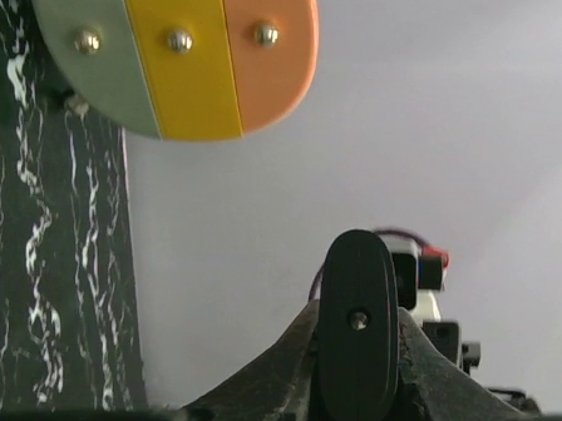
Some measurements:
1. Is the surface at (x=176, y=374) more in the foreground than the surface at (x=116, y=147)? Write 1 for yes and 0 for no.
0
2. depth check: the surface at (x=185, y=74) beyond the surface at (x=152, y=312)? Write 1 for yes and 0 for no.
0
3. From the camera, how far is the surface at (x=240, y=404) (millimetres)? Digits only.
79
